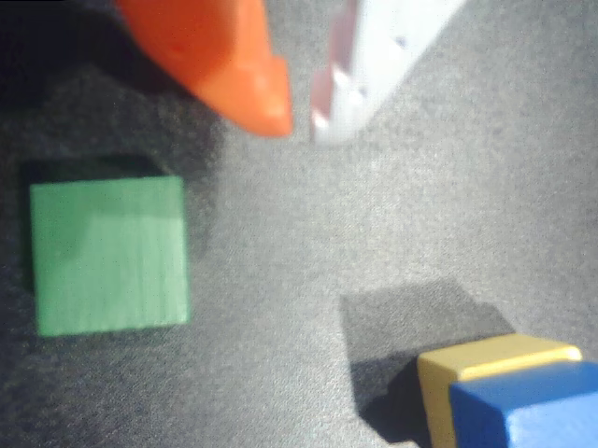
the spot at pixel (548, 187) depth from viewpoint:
16.8 centimetres
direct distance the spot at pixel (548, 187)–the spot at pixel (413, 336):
5.6 centimetres
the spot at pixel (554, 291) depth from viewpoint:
16.6 centimetres
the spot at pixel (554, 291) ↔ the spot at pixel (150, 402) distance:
11.1 centimetres
